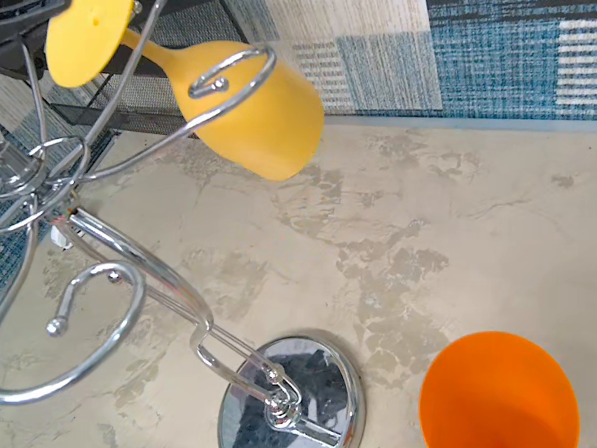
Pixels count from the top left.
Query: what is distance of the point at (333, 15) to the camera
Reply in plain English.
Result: 60cm, roughly.
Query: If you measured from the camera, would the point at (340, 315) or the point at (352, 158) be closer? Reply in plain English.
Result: That's the point at (340, 315).
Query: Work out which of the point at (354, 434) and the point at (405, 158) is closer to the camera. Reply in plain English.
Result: That would be the point at (354, 434).
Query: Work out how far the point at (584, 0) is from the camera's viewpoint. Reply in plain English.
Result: Roughly 45cm from the viewpoint.
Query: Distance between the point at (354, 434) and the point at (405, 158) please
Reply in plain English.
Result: Around 32cm, point to point.
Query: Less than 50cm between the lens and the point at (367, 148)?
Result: No
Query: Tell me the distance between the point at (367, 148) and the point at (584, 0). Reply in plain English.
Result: The distance is about 29cm.
